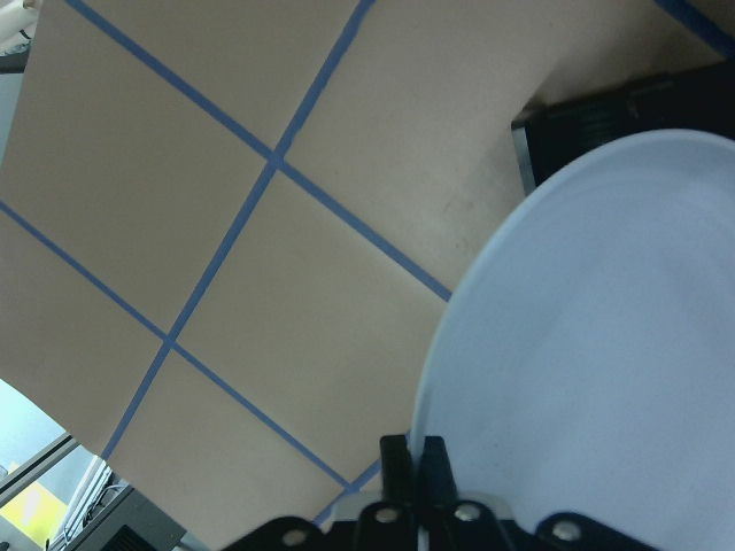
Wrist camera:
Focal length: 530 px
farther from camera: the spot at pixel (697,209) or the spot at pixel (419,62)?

spot at pixel (419,62)

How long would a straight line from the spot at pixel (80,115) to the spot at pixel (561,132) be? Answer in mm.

419

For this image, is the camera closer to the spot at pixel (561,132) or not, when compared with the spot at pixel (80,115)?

yes

